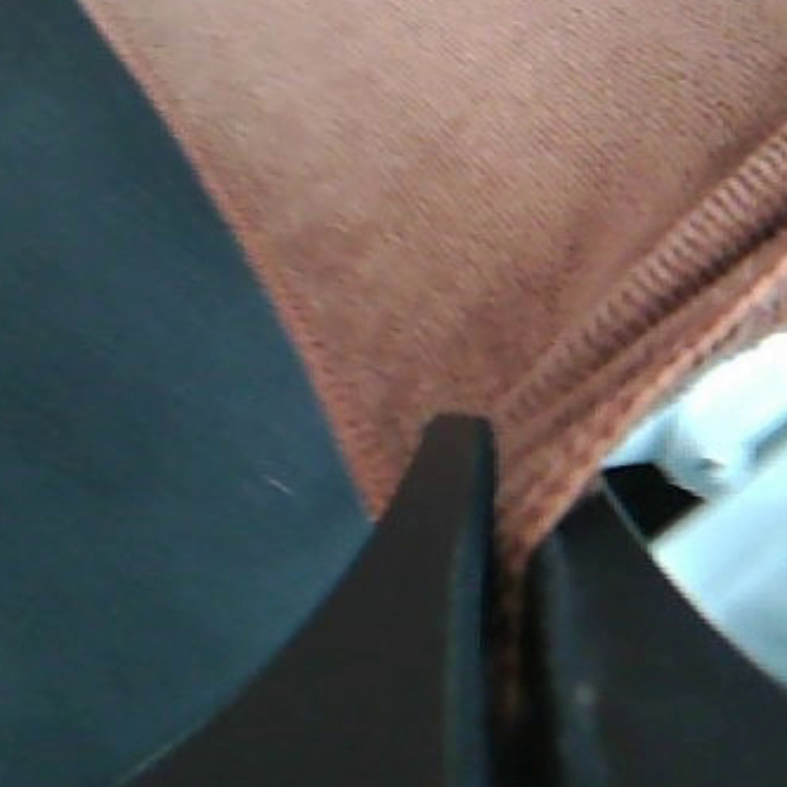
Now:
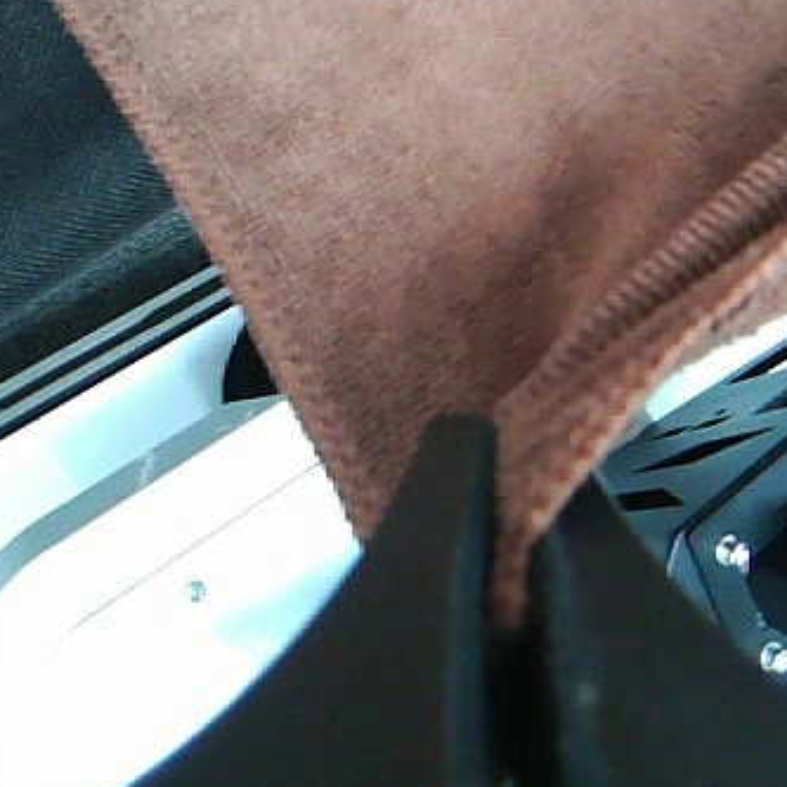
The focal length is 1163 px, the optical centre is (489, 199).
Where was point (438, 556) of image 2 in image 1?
on the gripper
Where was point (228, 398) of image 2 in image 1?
hidden
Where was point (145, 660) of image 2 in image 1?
out of view
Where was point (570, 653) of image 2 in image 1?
on the gripper
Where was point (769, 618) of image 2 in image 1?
out of view
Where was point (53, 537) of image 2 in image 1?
hidden
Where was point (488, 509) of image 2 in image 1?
on the gripper
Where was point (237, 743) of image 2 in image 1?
on the gripper
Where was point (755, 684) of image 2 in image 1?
on the gripper
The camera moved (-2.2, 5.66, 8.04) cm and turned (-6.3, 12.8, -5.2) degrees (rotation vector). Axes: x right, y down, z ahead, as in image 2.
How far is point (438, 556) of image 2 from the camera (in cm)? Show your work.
Match in image 1: it moves with the camera, so can't triangulate
Depth by eye ~ 8.9 cm
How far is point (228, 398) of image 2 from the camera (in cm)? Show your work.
Match in image 1: hidden, so can't triangulate
Depth by eye ~ 64.9 cm
